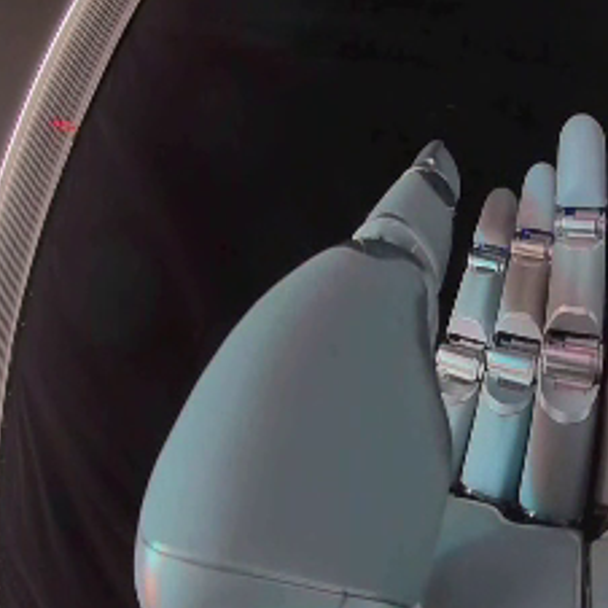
Straight-line distance, the surface at (71, 415) to the surface at (197, 192): 55.3 cm.
The distance between the camera and the surface at (197, 192) comes out to 72.3 cm.
Taking depth into account, the surface at (297, 181) and the surface at (141, 415) are 47.8 cm apart.
The real-world distance between the surface at (143, 79) and the surface at (119, 568) is approximately 96.0 cm.
